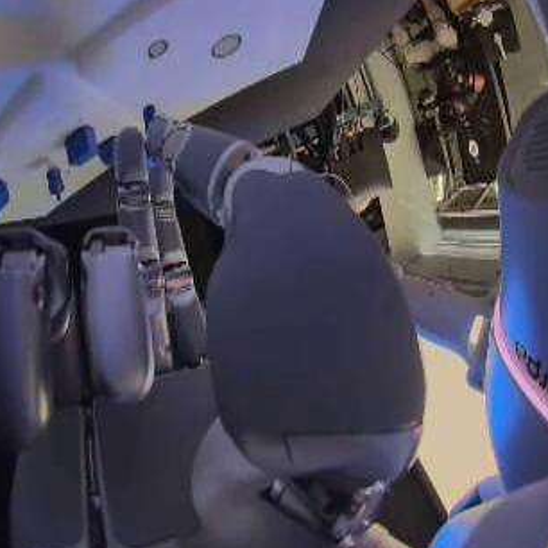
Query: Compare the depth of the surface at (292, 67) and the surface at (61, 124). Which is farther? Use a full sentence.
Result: For the surface at (292, 67) versus the surface at (61, 124), the deeper object is the surface at (292, 67).
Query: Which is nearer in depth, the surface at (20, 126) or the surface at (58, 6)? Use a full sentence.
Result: For the surface at (20, 126) versus the surface at (58, 6), closer to the camera is the surface at (58, 6).
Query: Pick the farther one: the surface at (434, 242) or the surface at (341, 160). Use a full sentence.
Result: As for the surface at (434, 242) and the surface at (341, 160), the farther away is the surface at (434, 242).
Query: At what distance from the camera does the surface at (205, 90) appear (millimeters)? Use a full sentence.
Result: The z-distance from the camera to the surface at (205, 90) is 178 mm.
